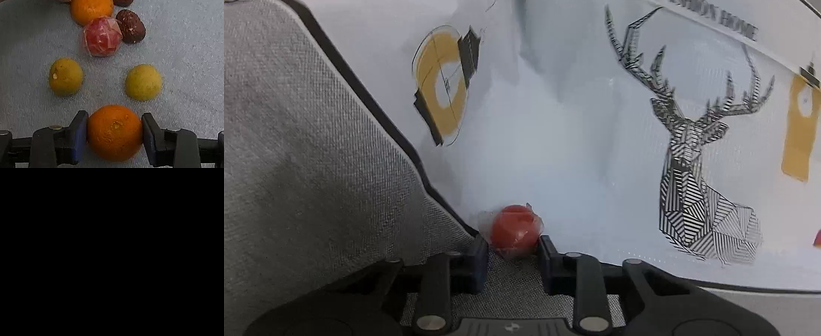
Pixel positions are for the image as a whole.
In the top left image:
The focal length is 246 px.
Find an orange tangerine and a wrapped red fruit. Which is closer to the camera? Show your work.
Orange tangerine: pixel (114, 137), depth ≈ 11.7 cm
Wrapped red fruit: pixel (101, 38), depth ≈ 18.8 cm
Depths: 11.7 < 18.8
Closer: orange tangerine
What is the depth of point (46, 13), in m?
0.238
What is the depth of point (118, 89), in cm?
19.0
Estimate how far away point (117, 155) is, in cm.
11.7
